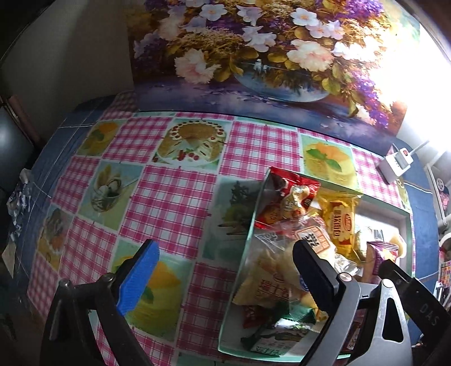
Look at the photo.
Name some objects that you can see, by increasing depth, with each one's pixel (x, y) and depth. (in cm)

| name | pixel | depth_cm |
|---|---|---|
| beige snack package | [317, 237] | 14.0 |
| yellow snack package | [265, 285] | 14.9 |
| red snack package | [254, 316] | 15.2 |
| yellow snack package | [338, 208] | 17.0 |
| clear plastic bread package | [280, 238] | 17.1 |
| red snack package | [297, 192] | 18.1 |

